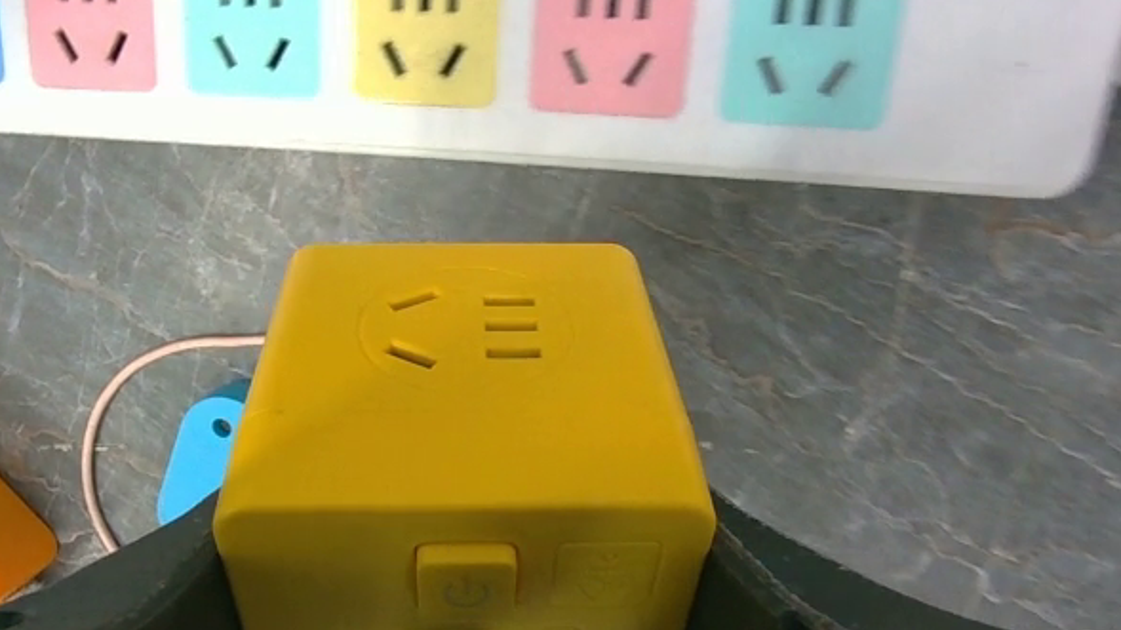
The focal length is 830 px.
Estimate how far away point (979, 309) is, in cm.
21.0
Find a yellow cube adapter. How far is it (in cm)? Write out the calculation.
Position in the image: (467, 522)
Endpoints: (219, 501), (708, 501)
Size in the image = 708 − 219 = 489 px
True size ≈ 5.6 cm
Distance from the camera = focal length × true size ÷ size in the image = 830 × 5.6 ÷ 489 = 9.5 cm
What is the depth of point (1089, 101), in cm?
16.6
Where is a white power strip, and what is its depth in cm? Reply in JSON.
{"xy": [870, 48], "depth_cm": 17.0}
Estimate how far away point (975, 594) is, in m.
0.233
